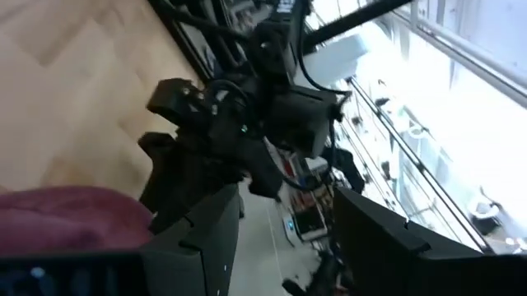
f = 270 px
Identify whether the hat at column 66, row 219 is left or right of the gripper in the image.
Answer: left
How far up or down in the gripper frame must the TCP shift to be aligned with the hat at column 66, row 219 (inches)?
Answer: down: 3.0 inches
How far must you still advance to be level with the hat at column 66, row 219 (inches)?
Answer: 3.8 inches
